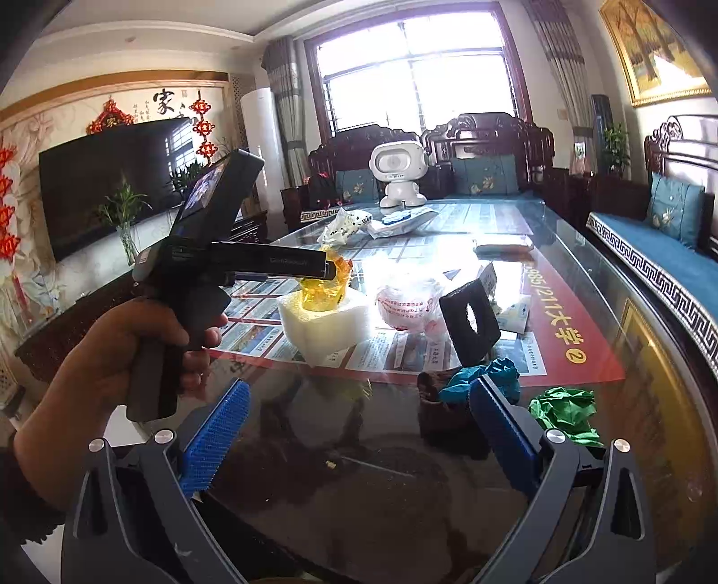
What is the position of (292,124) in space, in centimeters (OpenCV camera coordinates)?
(-65.4, -178.7, 231.0)

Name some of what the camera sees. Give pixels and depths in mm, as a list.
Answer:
- wrapper (328, 288): 287 mm
- plastic bag (409, 306): 245 mm
- teal crumpled paper (505, 371): 170 mm
- black foam square (469, 321): 230 mm

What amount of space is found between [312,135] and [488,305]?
9.284 ft

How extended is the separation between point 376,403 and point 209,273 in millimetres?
169

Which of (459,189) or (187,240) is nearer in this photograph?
(187,240)

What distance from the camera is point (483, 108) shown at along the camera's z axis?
5.810ft

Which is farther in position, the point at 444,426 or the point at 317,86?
the point at 317,86

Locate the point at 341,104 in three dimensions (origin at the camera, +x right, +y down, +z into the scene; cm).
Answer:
(-16.1, -197.1, 225.2)

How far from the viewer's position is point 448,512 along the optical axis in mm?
127

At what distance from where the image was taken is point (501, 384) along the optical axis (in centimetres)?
16.8

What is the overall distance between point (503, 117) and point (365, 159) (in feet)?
4.193

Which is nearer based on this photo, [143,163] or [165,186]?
[143,163]

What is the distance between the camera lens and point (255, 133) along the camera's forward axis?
223.9 cm

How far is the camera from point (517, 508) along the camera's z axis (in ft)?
0.372

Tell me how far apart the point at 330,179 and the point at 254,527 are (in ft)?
7.727

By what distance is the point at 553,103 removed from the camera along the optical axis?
1.371 m

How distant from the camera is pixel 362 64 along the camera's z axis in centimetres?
196.7

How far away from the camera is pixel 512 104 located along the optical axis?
1635 mm
